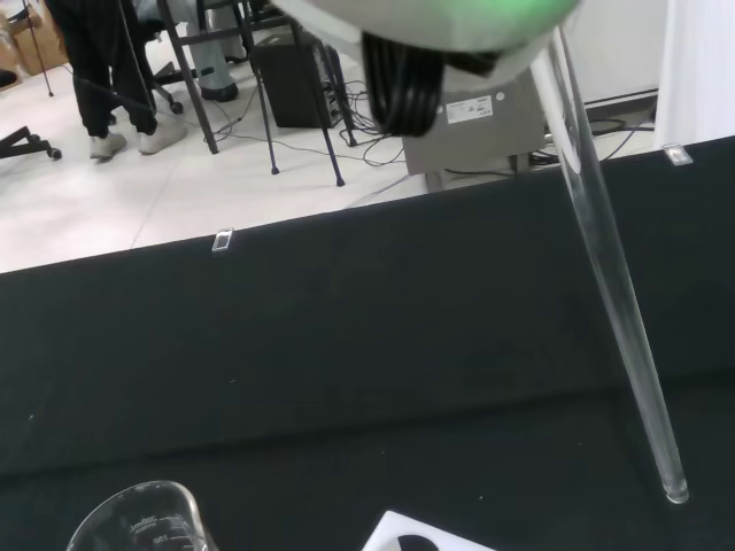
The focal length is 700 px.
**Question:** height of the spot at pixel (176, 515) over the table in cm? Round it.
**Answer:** 7cm.

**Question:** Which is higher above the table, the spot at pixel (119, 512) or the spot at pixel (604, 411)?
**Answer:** The spot at pixel (119, 512).

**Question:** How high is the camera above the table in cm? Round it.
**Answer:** 37cm.

